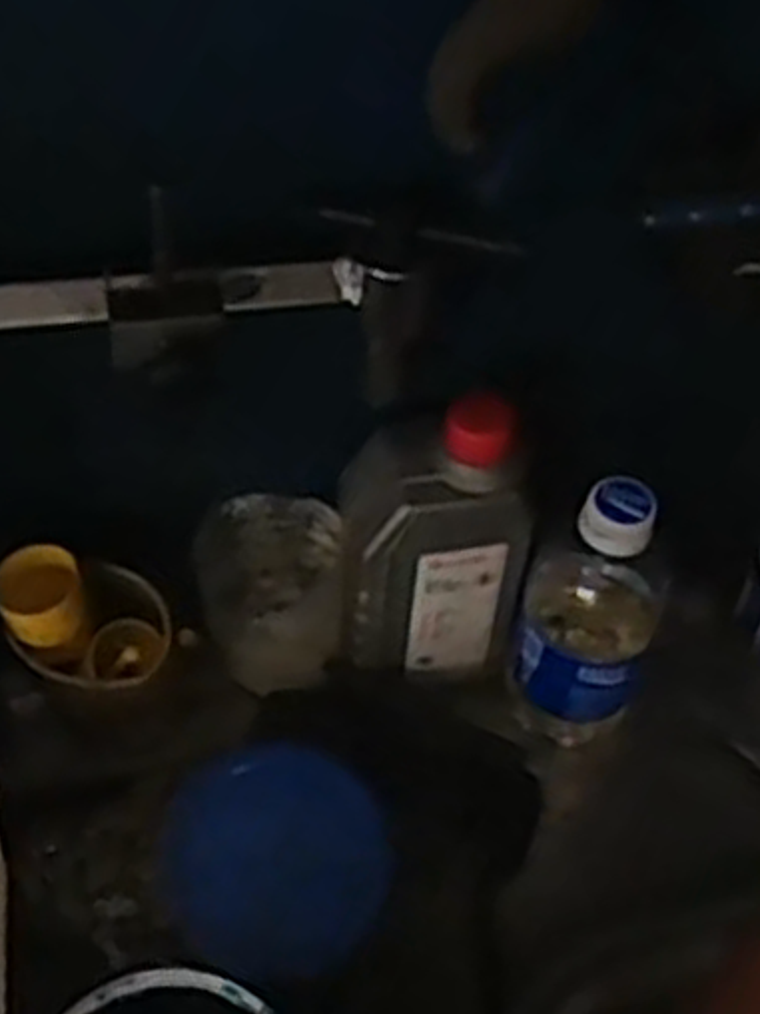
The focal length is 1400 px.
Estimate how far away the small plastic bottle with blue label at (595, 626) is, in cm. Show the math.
Edges: (634, 478), (548, 737)
Real size: about 12.7 cm
Size in the image = sqrt((634 - 548)^2 + (737 - 478)^2) = 273 px
Distance from the camera = focal length * real size / size in the image = 1400 * 12.7 / 273 = 65.1 cm
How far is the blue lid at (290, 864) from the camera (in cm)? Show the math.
Edges: (276, 743), (276, 987)
Real size: about 11.0 cm
Size in the image = 987 - 743 = 244 px
Distance from the camera = focal length * real size / size in the image = 1400 * 11.0 / 244 = 63.1 cm
